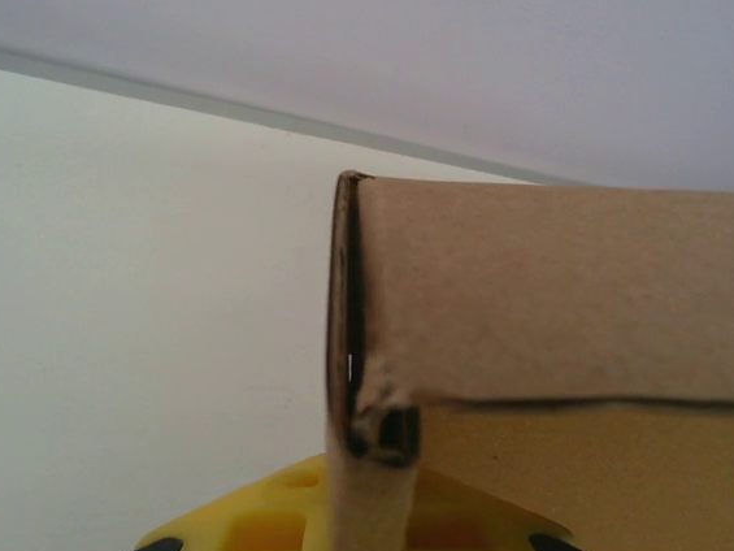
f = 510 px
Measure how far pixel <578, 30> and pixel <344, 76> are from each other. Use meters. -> They're about 0.191 meters apart.
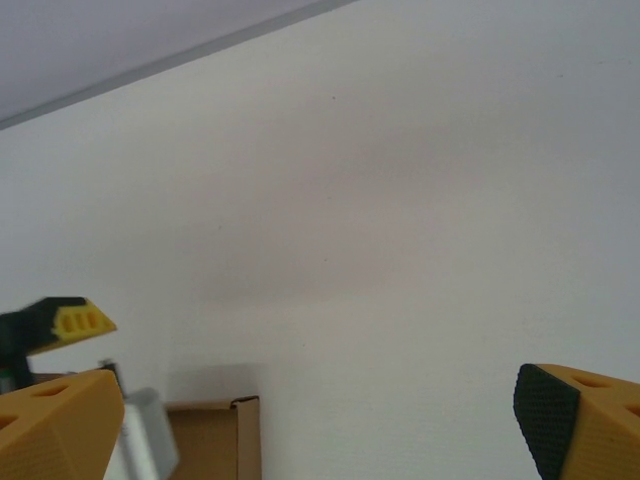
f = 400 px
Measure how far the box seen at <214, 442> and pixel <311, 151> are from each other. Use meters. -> They're about 0.270 meters apart.
